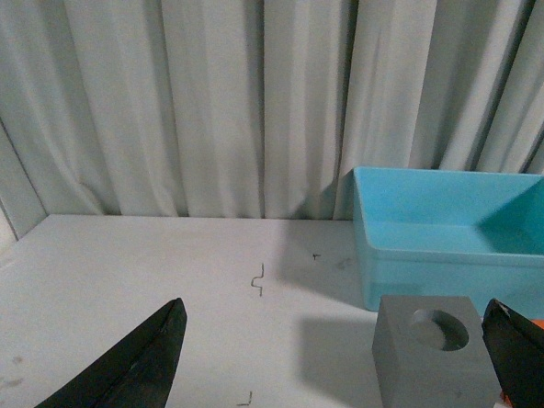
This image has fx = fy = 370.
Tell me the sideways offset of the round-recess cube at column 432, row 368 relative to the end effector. Right 4.1 in.
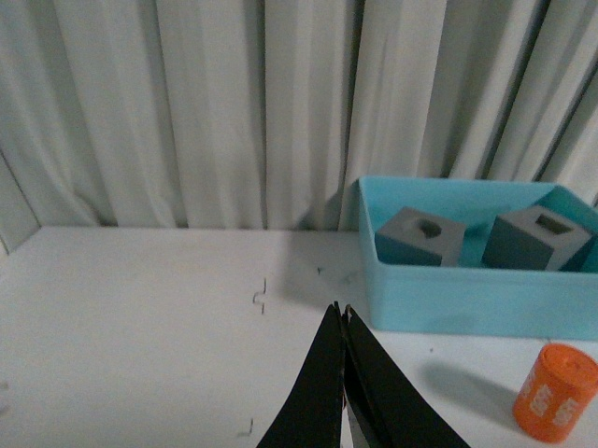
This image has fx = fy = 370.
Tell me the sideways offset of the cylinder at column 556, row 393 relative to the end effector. Right 8.1 in.
